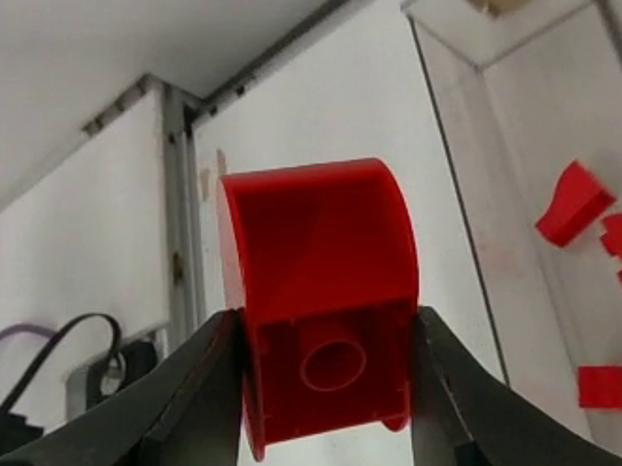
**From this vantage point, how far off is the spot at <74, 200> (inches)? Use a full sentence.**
The spot at <74, 200> sits 24.6 in from the camera.

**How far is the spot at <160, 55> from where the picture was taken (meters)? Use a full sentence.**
From the viewpoint of this photo, the spot at <160, 55> is 0.580 m away.

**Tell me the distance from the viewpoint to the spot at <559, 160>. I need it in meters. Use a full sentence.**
The spot at <559, 160> sits 0.326 m from the camera.

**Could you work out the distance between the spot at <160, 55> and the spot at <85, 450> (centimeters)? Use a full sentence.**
The distance separating the spot at <160, 55> and the spot at <85, 450> is roughly 53.1 cm.

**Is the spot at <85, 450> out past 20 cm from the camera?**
No.

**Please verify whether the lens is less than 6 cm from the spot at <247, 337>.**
No.

